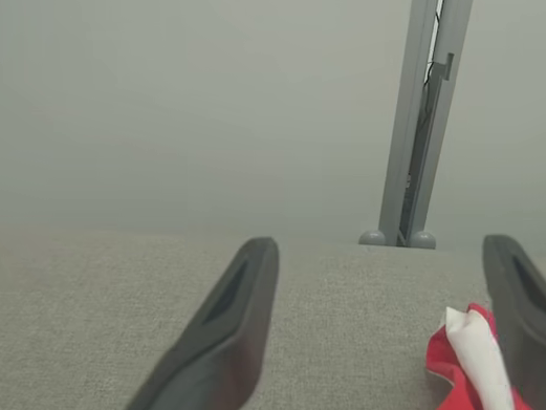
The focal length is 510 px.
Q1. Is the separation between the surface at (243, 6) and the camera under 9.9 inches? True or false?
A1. False.

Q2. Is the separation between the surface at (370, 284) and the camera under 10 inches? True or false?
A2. False.

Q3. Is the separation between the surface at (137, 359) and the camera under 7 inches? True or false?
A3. False.

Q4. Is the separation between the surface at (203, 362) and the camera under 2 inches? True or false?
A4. False.

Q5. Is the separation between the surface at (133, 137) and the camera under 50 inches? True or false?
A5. True.

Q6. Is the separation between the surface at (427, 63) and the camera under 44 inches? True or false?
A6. True.

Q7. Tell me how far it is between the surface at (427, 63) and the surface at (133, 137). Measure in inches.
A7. It comes to 15.2 inches.

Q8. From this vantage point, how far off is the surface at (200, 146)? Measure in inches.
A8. The surface at (200, 146) sits about 27.9 inches away.

